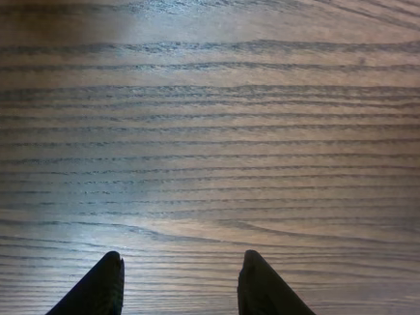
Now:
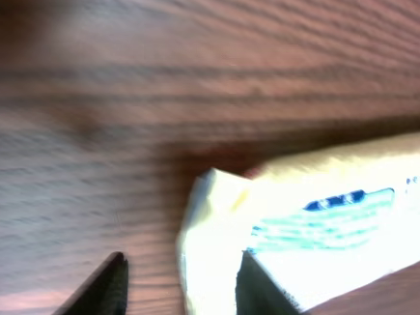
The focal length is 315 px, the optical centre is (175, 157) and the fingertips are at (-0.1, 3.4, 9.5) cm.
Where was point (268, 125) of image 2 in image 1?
[370, 90]
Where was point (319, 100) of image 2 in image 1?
[413, 69]
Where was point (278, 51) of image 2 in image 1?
[380, 29]
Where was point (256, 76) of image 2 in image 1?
[362, 49]
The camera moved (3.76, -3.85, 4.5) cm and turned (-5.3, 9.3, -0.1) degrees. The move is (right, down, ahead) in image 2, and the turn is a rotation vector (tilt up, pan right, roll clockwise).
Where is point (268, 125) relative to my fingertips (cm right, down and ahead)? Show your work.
Same point in image 1: (370, 90)
Lens distortion: small
With the camera's turn undone = (370, 90) rotated by (5.3, -9.3, 0.1) degrees = (309, 66)
Parallax in y = 66 - 125 = -59 px
Pixels from centre = 66 - 157 = -91 px
Depth = (focal length * move down - pixels from centre * move ahead) / parallax = (315 * (-3.85) - (-91) * 4.5) / (-59) = (-1212.75 - (-409.5)) / (-59) = -803.25 / (-59) = 13.6 cm
Right of the camera = (x - centre x) * depth / focal length = (268 - 175) * 13.6 / 315 = 4.0 cm
Down from the camera = (y - centre y) * depth / focal length = (125 - 157) * 13.6 / 315 = -1.4 cm
From the fingertips = (right, down, depth) - fingertips = (4.0, -1.4, 13.6) - (-0.1, 3.4, 9.5) = (4.1, -4.8, 4.1) cm
Between the fingers? no
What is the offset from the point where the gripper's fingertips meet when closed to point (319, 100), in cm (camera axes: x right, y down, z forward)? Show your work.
Same point in image 1: (413, 69)
Lens distortion: small
With the camera's turn undone = (413, 69) rotated by (5.3, -9.3, 0.1) degrees = (346, 48)
Parallax in y = 48 - 100 = -52 px
Pixels from centre = 48 - 157 = -109 px
Depth = (focal length * move down - pixels from centre * move ahead) / parallax = (315 * (-3.85) - (-109) * 4.5) / (-52) = (-1212.75 - (-490.5)) / (-52) = -722.25 / (-52) = 13.9 cm
Right of the camera = (x - centre x) * depth / focal length = (319 - 175) * 13.9 / 315 = 6.4 cm
Down from the camera = (y - centre y) * depth / focal length = (100 - 157) * 13.9 / 315 = -2.5 cm
From the fingertips = (right, down, depth) - fingertips = (6.4, -2.5, 13.9) - (-0.1, 3.4, 9.5) = (6.5, -5.9, 4.4) cm
Between the fingers? no
